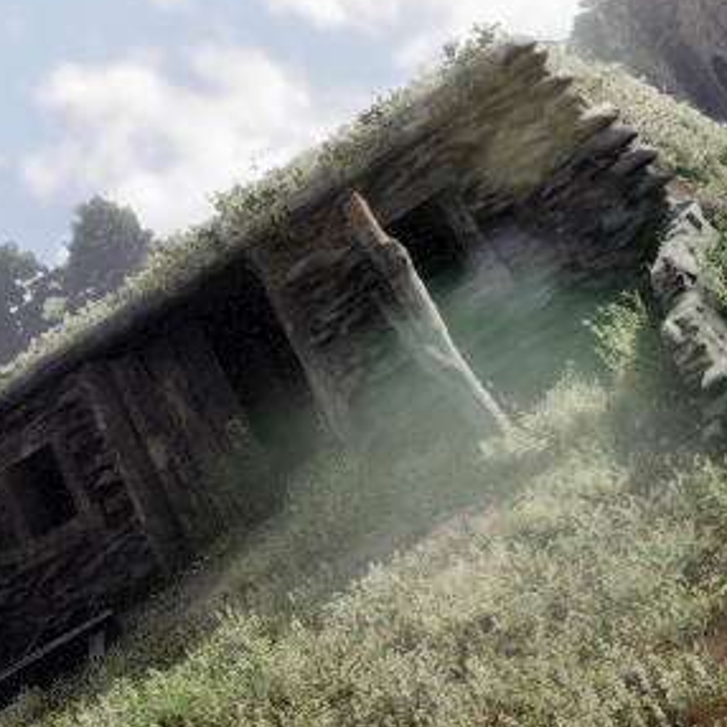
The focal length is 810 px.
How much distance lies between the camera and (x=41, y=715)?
7.38m

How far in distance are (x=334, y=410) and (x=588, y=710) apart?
5.73 m

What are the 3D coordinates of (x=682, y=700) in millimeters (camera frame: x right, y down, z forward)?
(1072, 1086, 2788)

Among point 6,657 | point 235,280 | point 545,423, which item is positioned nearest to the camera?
point 545,423

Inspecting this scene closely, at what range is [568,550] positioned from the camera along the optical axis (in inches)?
160

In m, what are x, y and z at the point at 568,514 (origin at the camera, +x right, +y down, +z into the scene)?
(1.10, 0.77, 4.38)

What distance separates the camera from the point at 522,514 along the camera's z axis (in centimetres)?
464

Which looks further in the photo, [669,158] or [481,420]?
[669,158]

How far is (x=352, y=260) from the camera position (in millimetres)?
8095

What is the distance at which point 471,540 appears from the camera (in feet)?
17.0

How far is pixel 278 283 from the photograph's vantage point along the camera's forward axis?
8.56m

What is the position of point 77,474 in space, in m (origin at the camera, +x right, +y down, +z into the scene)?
(-3.03, 1.07, 10.16)

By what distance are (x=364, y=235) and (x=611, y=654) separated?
12.3ft

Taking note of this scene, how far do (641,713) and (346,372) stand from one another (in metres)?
5.73

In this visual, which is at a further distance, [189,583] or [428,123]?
[189,583]

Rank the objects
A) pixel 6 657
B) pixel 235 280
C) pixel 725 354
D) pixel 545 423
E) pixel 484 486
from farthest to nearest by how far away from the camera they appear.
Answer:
pixel 6 657, pixel 235 280, pixel 484 486, pixel 545 423, pixel 725 354

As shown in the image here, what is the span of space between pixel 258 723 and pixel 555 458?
2.19 m

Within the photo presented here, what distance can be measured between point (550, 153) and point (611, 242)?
98cm

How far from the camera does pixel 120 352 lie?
1000cm

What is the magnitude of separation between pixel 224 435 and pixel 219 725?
5.31 metres

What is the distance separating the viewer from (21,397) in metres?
10.3

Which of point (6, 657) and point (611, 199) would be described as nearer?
point (611, 199)

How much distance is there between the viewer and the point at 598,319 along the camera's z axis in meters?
7.06
